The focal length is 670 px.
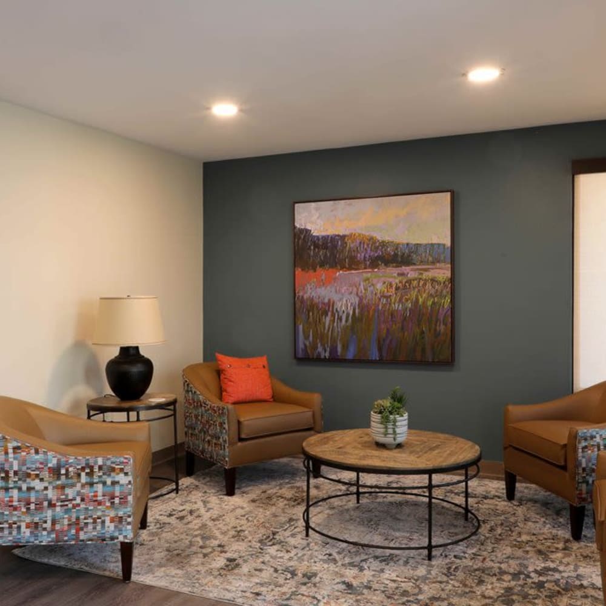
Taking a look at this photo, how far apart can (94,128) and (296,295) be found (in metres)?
2.02

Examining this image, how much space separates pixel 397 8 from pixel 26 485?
2.62m

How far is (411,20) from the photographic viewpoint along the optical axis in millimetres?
2912

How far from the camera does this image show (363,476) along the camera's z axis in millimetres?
4891

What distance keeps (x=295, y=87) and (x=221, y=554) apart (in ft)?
8.47

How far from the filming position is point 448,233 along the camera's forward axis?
5074 mm

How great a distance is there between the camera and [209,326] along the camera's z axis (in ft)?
19.5

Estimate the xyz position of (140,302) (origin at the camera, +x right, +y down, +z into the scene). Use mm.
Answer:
(-1060, -2, 4367)

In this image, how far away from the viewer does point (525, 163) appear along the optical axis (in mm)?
4879

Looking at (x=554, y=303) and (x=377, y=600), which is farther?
(x=554, y=303)

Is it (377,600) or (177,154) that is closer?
(377,600)

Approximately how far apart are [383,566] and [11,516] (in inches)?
68.7

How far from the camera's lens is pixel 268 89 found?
388cm

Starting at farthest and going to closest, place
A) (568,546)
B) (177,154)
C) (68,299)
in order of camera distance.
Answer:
1. (177,154)
2. (68,299)
3. (568,546)

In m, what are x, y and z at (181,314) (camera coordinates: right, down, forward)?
(-1.03, 0.09, 5.68)

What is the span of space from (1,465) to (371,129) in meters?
3.28

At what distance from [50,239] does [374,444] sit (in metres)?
2.46

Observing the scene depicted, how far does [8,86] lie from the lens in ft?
12.4

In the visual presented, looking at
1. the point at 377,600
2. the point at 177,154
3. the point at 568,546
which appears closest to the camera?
the point at 377,600

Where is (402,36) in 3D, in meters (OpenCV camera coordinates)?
(0.46, -1.23, 3.09)

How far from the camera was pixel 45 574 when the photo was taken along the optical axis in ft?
10.5

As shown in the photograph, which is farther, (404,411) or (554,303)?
(554,303)

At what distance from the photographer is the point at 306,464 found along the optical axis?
3713mm
